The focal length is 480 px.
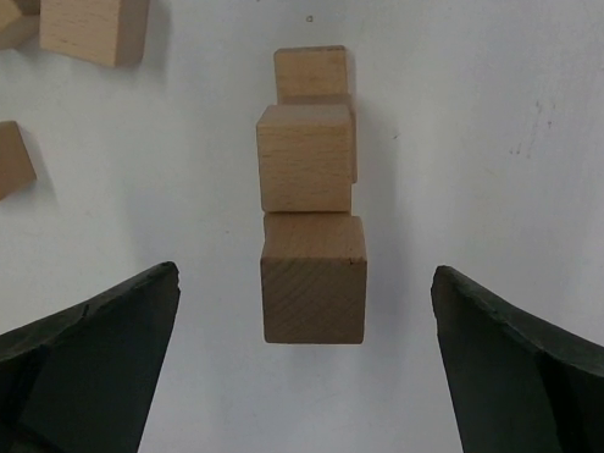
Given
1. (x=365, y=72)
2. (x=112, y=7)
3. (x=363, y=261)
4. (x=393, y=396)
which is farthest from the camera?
(x=393, y=396)

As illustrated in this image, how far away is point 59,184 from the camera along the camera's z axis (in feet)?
0.793

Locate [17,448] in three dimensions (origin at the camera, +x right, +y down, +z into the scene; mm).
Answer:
(-43, 34, 75)

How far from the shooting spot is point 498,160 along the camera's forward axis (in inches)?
8.81

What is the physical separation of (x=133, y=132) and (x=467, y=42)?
0.515 feet

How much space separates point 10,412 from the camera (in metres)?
0.073

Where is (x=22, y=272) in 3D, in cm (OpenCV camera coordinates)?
(-15.2, 2.5, 26.6)

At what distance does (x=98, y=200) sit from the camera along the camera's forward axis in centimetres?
24.4

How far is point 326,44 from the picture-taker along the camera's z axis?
20.6 cm

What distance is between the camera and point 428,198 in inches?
9.22

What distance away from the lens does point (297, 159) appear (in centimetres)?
15.2

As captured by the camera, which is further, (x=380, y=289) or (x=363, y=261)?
(x=380, y=289)

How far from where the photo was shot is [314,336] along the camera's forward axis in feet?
0.476

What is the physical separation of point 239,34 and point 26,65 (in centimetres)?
9.8

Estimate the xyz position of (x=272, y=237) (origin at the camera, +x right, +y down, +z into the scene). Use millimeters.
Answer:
(-9, 3, 146)

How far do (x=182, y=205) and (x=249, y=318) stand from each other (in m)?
0.074

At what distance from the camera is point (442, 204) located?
0.235m

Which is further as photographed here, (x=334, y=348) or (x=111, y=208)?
(x=334, y=348)

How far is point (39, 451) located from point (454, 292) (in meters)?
0.096

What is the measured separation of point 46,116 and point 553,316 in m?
0.280

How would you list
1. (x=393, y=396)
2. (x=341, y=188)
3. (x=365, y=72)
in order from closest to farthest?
(x=341, y=188), (x=365, y=72), (x=393, y=396)

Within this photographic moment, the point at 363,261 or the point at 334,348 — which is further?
the point at 334,348

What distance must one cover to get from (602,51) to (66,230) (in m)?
0.270
